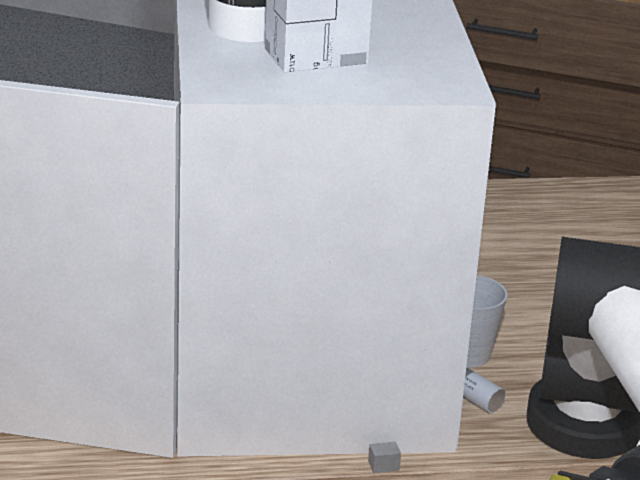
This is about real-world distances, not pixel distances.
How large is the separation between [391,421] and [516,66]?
135.8 cm

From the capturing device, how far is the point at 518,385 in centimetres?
207.4

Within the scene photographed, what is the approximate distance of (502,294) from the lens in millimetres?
2092

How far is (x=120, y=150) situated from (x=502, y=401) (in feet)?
1.94

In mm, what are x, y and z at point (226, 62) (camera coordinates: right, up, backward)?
(-99, 189, -1793)

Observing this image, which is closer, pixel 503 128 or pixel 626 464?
pixel 626 464

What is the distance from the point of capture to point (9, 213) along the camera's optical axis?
178.8 centimetres

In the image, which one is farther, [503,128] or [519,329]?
[503,128]

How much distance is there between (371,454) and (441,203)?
1.037 ft

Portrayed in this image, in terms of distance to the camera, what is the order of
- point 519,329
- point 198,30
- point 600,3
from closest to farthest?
point 198,30 < point 519,329 < point 600,3

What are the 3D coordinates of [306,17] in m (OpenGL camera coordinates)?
(-0.014, 0.231, -1.755)

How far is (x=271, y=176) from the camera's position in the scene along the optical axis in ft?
5.74

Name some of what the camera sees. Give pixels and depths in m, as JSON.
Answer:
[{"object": "block", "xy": [384, 457], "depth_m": 1.899}]

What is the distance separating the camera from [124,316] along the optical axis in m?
1.83

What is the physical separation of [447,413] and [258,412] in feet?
0.71

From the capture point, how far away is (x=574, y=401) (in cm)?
195.0

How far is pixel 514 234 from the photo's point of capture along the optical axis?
2.40m

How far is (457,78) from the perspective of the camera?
178.7 cm
